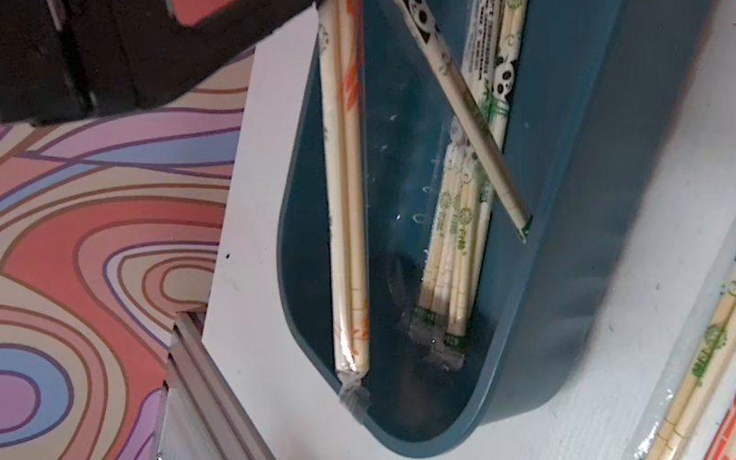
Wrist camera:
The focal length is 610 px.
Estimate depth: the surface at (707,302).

18.8 cm

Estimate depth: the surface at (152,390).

64.3 cm

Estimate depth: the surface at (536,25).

27.2 cm

